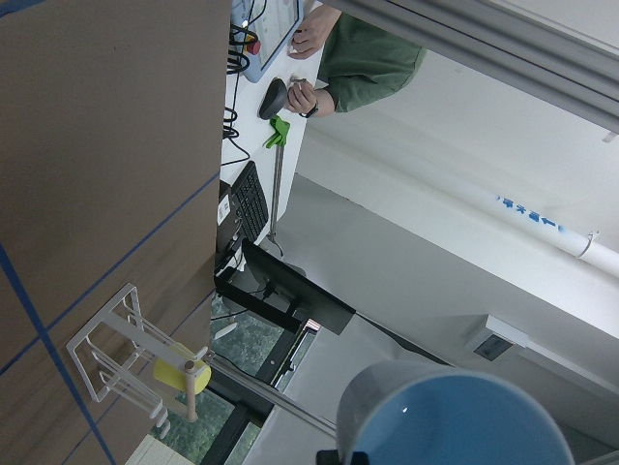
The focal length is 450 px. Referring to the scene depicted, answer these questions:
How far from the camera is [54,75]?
0.407 m

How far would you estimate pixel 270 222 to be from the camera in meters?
1.756

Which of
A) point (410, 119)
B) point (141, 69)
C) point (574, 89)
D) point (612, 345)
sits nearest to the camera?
point (574, 89)

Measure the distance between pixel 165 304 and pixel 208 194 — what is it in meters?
0.253

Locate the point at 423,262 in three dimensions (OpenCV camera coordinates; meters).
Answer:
(0.628, 0.149, 2.497)

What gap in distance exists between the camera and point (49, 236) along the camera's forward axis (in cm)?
50.5

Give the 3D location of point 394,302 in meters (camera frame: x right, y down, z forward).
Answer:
(0.534, 0.429, 2.855)

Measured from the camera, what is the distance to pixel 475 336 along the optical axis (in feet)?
8.555

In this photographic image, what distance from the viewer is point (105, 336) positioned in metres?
0.739

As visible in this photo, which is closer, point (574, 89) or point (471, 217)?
point (574, 89)

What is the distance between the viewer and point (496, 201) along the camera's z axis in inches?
95.87

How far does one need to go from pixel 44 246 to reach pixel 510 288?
2.277m

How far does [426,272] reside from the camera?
8.325 feet

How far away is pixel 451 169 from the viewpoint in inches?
109.45

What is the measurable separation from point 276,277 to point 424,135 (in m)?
1.931

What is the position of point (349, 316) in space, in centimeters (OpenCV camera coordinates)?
(9.4, 19.1, 106.2)

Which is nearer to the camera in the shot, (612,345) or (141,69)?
(141,69)

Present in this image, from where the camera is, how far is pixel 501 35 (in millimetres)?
455

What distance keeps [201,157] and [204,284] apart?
0.410m

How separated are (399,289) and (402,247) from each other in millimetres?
356

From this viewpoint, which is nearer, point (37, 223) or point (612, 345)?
point (37, 223)

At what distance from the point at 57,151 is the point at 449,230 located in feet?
7.346

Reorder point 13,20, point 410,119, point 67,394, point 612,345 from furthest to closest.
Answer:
point 410,119 → point 612,345 → point 67,394 → point 13,20
